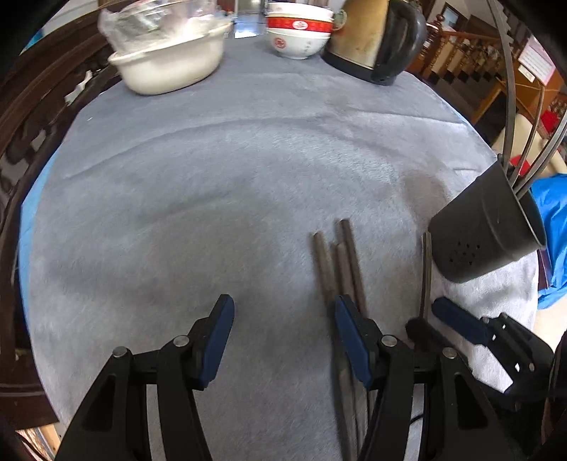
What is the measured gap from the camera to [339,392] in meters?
0.12

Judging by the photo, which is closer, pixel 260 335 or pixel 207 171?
pixel 260 335

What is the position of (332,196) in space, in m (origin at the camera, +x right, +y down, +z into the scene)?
(0.040, -0.038, 0.172)

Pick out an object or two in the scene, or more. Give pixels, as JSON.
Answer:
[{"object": "dark holder cup", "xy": [486, 234]}, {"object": "brass kettle", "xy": [372, 39]}, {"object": "bagged glass bowl", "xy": [149, 28]}]

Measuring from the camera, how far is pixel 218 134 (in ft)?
0.61

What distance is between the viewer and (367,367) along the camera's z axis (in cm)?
6.6

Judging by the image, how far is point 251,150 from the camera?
0.18 meters

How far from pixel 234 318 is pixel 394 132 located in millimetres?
274

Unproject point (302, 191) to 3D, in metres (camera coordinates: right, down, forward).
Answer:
(0.015, -0.042, 0.170)

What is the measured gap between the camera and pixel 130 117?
19.2 cm

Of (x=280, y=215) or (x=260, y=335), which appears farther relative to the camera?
(x=280, y=215)

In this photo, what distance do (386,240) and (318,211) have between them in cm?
6.1

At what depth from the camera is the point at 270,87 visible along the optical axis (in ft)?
0.76

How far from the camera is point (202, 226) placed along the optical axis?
0.15m

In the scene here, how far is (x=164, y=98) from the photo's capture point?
210 millimetres

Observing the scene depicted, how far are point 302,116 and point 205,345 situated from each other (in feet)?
0.76

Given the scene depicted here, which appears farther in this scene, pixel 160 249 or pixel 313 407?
pixel 160 249

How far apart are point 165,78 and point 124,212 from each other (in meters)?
0.19
